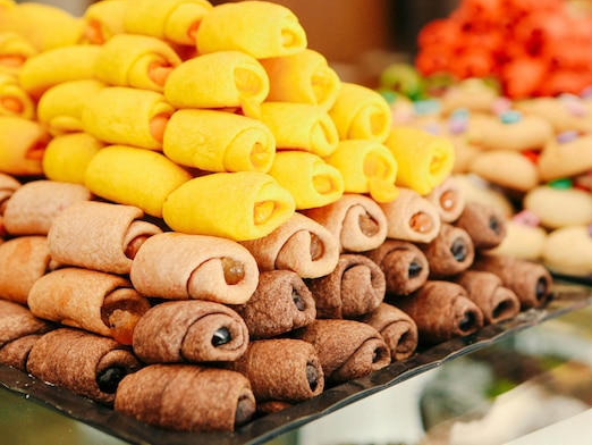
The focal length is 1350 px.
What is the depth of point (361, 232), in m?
0.64
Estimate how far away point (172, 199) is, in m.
0.61
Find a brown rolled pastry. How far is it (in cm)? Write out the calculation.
Location: (186, 397)
Endpoints: (116, 393), (255, 403)
Apparent size = sqrt((255 - 116)^2 + (403 - 393)^2) = 139 px
Real size ≈ 5.7 cm
Distance = focal length * real size / apparent size = 1350 * 5.7 / 139 = 55.4 cm
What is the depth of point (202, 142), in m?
0.61
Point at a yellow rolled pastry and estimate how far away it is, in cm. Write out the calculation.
Location: (229, 206)
Endpoints: (163, 208), (294, 202)
Apparent size = sqrt((294 - 163)^2 + (208 - 202)^2) = 131 px
Real size ≈ 5.7 cm
Distance = focal length * real size / apparent size = 1350 * 5.7 / 131 = 58.7 cm
